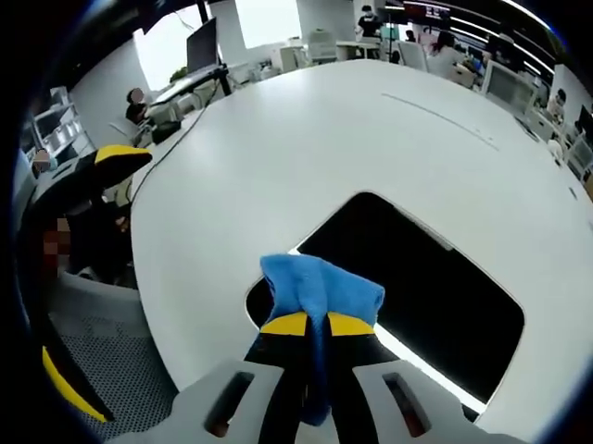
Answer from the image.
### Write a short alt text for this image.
A gripper holds a cloth over a dark rectangular panel on a table in a busy office.

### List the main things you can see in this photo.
gripper, cloth, dark flat panel, table, chairs, monitors, people

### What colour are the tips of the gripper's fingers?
yellow

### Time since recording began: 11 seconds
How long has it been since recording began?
11 seconds

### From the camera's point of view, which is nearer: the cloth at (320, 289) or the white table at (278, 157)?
the cloth

